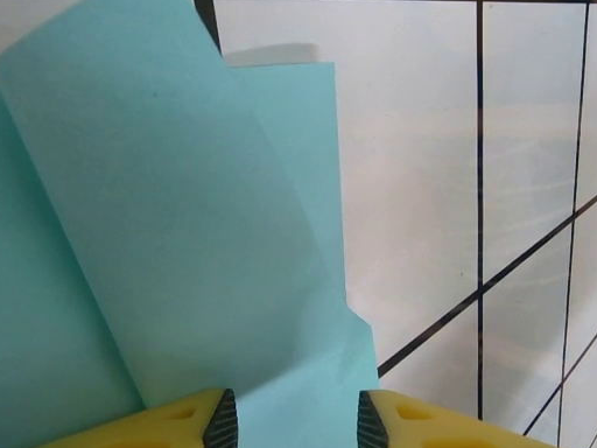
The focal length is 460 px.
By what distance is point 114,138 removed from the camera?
7.0 centimetres

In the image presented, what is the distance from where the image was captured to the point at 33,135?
63mm

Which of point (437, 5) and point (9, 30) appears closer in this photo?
point (9, 30)

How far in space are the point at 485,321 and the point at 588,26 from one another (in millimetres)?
143

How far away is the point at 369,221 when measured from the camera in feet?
0.394

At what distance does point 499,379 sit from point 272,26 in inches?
6.92

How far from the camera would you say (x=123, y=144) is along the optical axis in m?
0.071

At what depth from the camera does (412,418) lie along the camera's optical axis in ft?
0.253

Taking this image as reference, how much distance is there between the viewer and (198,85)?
0.256 ft

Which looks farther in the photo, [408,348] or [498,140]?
[498,140]

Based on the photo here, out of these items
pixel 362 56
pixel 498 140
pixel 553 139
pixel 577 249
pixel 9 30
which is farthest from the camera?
pixel 577 249

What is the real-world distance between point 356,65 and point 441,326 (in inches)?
3.59

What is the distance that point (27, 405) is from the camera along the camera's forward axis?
0.068 meters

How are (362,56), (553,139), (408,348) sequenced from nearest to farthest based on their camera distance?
(362,56) → (408,348) → (553,139)

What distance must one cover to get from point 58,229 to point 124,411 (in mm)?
34

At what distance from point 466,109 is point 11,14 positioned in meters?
0.125

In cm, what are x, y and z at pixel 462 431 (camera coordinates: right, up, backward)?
(2.5, -3.2, -7.0)

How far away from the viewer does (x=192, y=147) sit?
0.079 metres

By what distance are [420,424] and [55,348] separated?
59 millimetres

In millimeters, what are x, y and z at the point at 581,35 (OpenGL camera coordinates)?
(125, 83, -208)

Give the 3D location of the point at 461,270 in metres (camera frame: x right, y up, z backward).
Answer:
(0.056, -0.016, -0.159)

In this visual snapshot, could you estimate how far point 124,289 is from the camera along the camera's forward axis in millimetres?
74

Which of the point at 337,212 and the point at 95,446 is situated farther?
the point at 337,212
